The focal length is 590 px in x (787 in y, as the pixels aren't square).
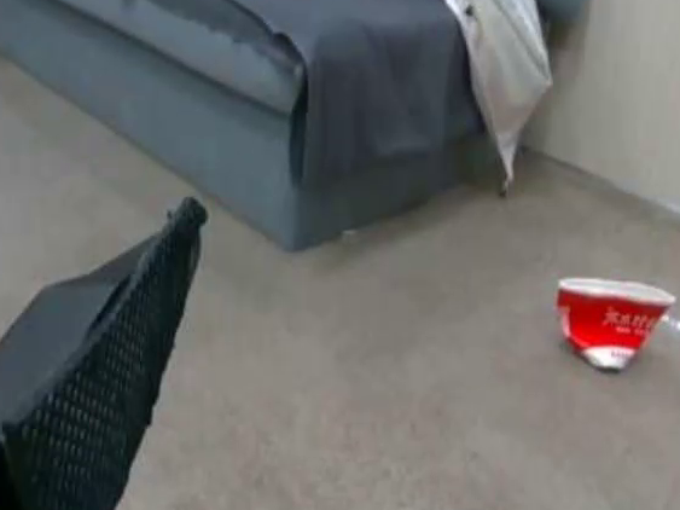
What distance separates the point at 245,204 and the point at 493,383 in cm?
47.5

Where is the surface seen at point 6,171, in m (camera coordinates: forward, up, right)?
(1.108, 0.111, -0.583)

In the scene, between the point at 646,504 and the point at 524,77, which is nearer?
the point at 646,504

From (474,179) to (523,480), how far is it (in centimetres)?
70.2

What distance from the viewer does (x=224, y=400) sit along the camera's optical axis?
669mm

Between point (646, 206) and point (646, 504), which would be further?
point (646, 206)

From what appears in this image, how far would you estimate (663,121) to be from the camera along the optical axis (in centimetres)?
115.6

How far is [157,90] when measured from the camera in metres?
1.111

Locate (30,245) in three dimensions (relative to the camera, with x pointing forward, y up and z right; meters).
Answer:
(0.915, 0.010, -0.448)

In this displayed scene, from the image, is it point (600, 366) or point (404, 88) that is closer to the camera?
point (600, 366)

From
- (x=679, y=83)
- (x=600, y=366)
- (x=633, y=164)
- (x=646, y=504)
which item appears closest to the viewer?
(x=646, y=504)

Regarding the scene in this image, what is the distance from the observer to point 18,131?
1.252 metres

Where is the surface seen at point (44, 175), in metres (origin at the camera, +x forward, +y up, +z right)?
(1.102, 0.105, -0.518)

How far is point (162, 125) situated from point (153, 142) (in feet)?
0.166

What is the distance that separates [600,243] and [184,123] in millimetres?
765

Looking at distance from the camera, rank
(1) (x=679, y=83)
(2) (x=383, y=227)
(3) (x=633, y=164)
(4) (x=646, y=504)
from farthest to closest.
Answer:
(3) (x=633, y=164) > (1) (x=679, y=83) > (2) (x=383, y=227) > (4) (x=646, y=504)

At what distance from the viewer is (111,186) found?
1.088 m

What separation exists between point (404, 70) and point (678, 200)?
67.7cm

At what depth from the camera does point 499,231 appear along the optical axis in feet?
3.440

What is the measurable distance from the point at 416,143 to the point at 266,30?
28.2 cm

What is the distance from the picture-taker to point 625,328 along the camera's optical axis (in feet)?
2.400

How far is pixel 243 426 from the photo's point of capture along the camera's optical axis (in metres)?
0.639

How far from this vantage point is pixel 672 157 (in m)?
1.158
